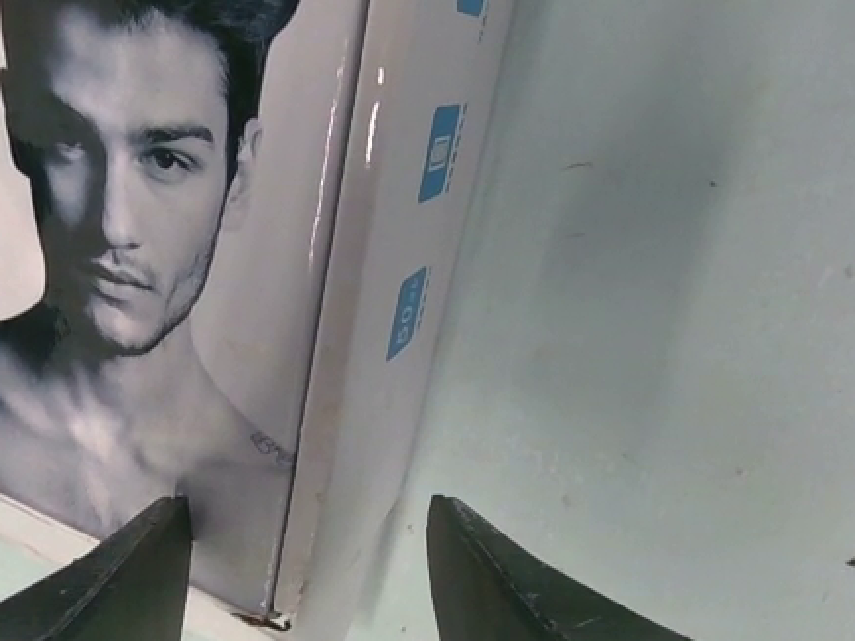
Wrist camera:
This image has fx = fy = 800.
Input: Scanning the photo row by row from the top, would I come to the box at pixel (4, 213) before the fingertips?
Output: yes
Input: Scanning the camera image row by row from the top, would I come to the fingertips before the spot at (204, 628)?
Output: yes
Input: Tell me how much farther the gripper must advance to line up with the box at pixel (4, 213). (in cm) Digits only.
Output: 5.4
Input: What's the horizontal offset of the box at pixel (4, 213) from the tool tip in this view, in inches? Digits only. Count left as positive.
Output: +2.4
